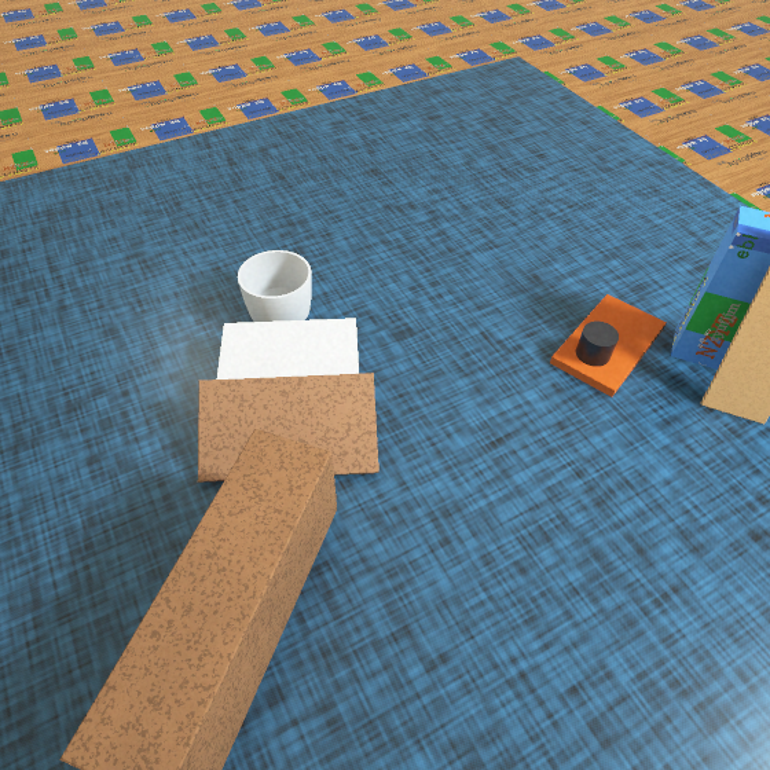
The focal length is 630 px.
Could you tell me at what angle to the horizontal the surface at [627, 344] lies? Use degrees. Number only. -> 0
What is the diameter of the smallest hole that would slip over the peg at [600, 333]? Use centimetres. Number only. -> 2.7
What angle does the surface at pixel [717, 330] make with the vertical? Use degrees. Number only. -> 0
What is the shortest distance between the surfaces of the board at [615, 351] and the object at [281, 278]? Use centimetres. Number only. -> 20.1
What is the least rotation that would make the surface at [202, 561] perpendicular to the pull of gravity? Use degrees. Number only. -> 0
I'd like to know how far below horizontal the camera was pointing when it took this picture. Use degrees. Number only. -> 50
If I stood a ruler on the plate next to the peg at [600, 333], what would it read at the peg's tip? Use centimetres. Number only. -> 2.3
